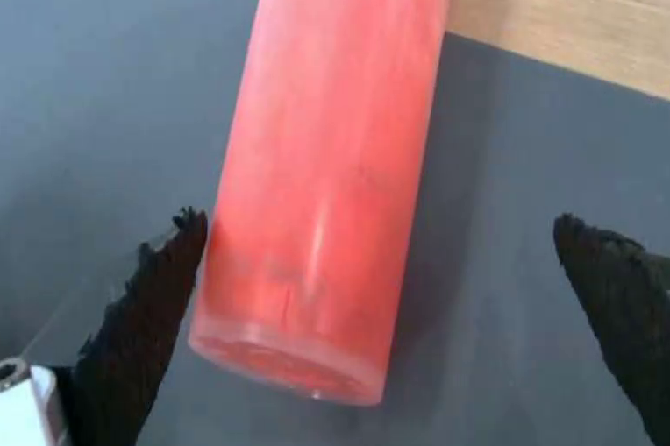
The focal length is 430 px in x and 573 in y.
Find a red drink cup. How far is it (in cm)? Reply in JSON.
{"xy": [294, 180], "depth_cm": 11.5}
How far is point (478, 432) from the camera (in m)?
0.124
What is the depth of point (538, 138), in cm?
15.9
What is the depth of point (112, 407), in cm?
8.2
